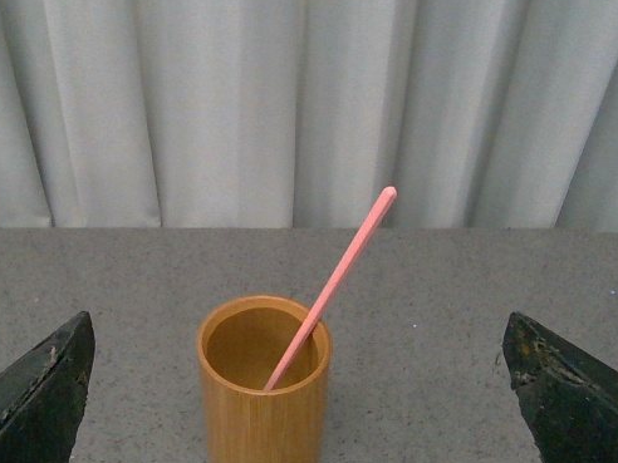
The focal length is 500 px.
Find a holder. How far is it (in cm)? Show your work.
Position in the image: (265, 439)
Opposite edges: (204, 401), (325, 401)
Span in pixels = 325 - 204 = 121 px
True span ≈ 7.2 cm
Depth = focal length · true span / span in pixels = 500 · 7.2 / 121 = 29.8 cm
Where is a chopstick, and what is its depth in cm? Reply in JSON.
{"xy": [329, 289], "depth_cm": 30.3}
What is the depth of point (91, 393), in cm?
42.0
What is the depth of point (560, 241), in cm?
61.1
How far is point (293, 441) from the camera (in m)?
0.29
